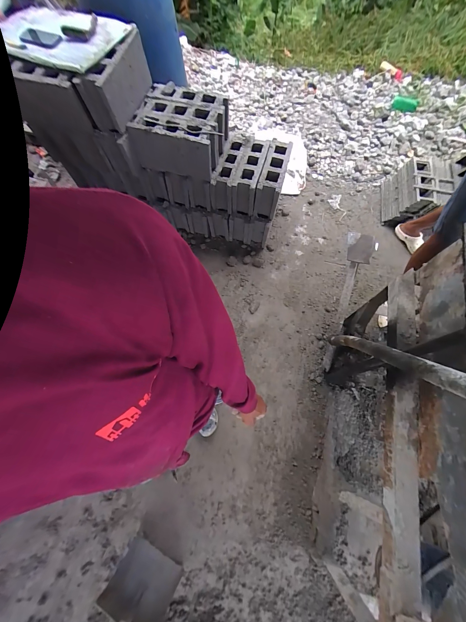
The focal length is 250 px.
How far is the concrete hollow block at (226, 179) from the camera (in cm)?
146.6
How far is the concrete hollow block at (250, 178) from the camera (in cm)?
146.0
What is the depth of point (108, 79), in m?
1.076
